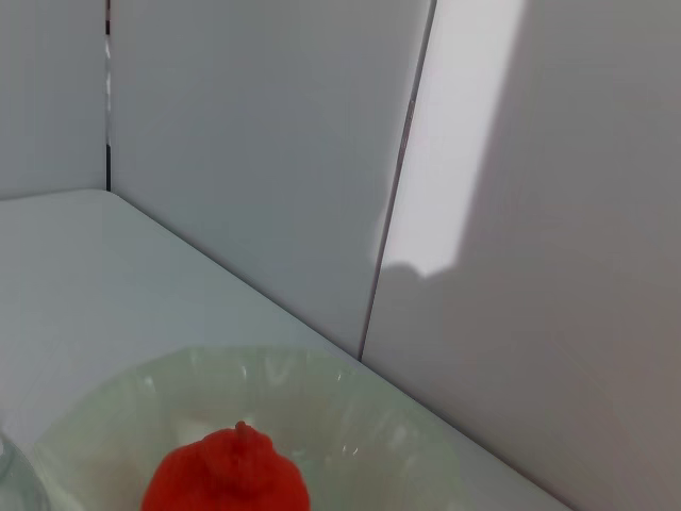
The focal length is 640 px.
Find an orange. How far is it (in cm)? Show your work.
Location: (226, 474)
Opposite edges: (158, 466), (296, 466)
Size in pixels = 296 - 158 = 138 px
True size ≈ 7.0 cm
Depth = focal length × true size / size in pixels = 640 × 7.0 / 138 = 32.5 cm
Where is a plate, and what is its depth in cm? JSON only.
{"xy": [405, 446], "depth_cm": 37.8}
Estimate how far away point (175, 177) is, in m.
0.66
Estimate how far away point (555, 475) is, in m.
0.42
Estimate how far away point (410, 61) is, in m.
0.43
